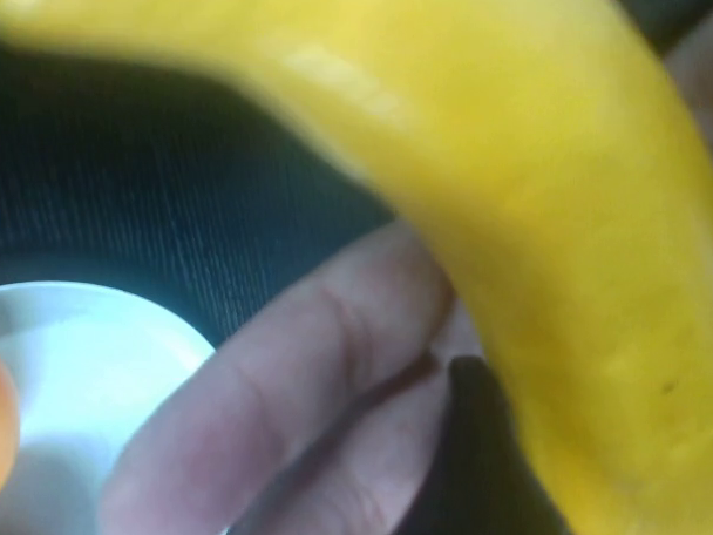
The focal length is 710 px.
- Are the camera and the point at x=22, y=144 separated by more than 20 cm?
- yep
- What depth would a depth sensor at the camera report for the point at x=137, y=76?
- about 30.0 cm
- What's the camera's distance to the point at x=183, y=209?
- about 31.9 cm
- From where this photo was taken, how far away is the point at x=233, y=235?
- about 33.3 cm
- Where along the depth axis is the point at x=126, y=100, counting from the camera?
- about 29.9 cm
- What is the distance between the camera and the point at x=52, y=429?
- about 31.0 cm
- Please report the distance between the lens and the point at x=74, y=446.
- about 31.6 cm
